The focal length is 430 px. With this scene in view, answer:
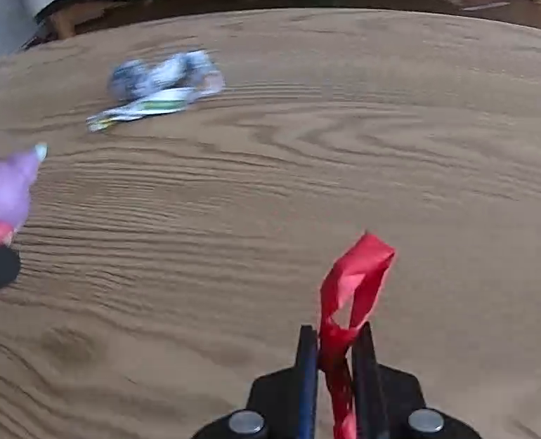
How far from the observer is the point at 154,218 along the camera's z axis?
267 mm

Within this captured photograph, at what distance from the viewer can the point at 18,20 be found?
142.6 cm

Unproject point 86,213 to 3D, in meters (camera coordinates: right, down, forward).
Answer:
(-0.128, -0.005, 0.281)

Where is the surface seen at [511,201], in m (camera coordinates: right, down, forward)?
(0.143, -0.012, 0.231)

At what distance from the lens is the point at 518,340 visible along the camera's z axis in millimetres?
179

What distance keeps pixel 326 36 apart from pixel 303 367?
347mm

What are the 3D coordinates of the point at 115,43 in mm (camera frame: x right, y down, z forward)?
(-182, -199, 444)

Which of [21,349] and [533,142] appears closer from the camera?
[21,349]

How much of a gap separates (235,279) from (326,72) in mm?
195

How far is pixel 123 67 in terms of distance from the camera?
1.086 ft

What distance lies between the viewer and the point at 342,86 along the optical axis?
32.2cm

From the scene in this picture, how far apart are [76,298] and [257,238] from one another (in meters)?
0.116

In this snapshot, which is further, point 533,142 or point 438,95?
point 438,95

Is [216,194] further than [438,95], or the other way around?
[438,95]

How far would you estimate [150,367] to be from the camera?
0.206 meters

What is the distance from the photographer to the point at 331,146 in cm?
28.0

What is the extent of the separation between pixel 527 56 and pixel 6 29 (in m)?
1.784

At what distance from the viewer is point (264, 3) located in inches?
54.74

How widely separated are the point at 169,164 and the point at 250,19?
21.6 cm

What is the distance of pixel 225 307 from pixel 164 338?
0.119ft

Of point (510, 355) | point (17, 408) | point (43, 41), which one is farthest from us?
point (43, 41)

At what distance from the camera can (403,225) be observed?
233 mm

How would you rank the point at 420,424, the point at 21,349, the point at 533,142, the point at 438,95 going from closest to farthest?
the point at 420,424, the point at 21,349, the point at 533,142, the point at 438,95
